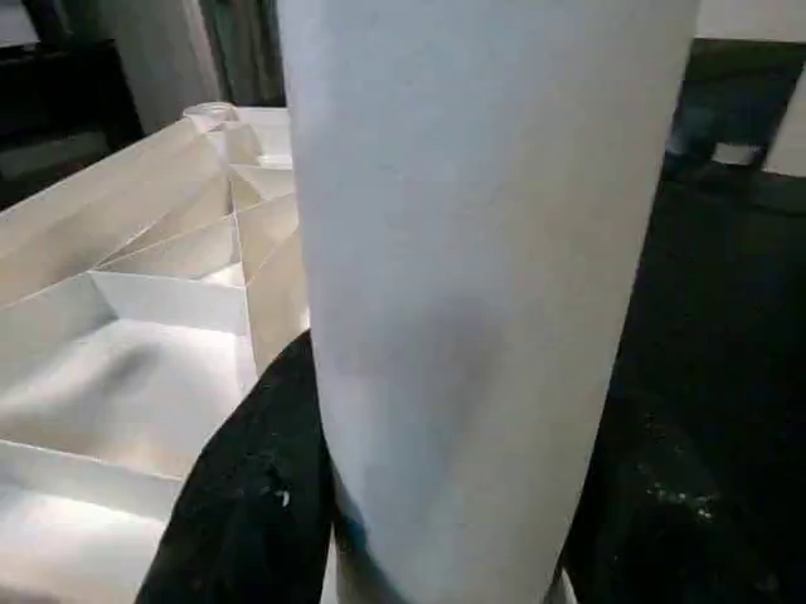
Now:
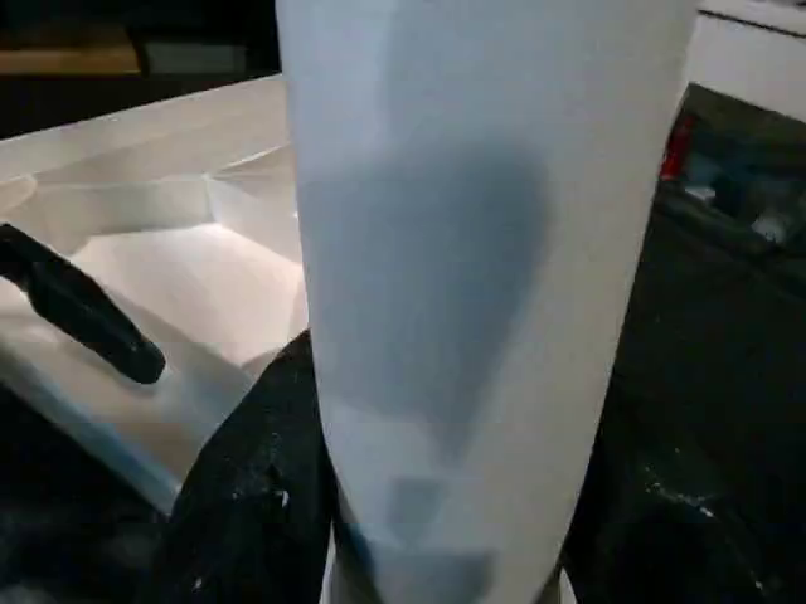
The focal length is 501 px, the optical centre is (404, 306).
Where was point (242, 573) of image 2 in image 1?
on the gripper
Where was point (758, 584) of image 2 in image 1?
on the gripper
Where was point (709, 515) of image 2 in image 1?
on the gripper
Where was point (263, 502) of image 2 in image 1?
on the gripper
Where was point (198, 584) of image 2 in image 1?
on the gripper
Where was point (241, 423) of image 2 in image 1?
on the gripper
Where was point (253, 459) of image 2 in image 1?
on the gripper
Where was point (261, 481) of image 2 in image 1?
on the gripper
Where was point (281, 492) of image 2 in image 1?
on the gripper
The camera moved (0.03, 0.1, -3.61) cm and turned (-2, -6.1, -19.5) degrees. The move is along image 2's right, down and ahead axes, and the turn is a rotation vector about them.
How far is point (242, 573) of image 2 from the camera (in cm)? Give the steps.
Match in image 1: it moves with the camera, so can't triangulate
Depth ≈ 5.7 cm
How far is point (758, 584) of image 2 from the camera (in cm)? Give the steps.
Match in image 1: it moves with the camera, so can't triangulate
Depth ≈ 5.4 cm
